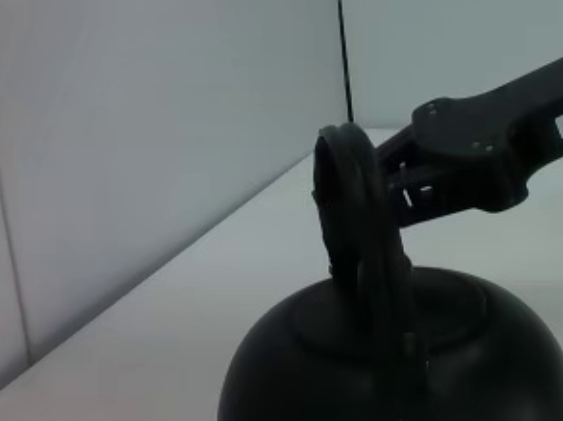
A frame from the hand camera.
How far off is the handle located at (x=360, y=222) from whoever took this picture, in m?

Looks like 0.388 metres.

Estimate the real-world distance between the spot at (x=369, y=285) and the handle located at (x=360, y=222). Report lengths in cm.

Straight line: 2.2 centimetres.

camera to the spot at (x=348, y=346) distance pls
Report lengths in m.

Maybe 0.408 metres.

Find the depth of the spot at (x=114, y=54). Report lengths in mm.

I'd say 688 millimetres.

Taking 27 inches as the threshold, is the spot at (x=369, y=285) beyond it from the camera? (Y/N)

N.

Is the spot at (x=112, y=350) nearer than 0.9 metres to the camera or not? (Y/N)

Y.

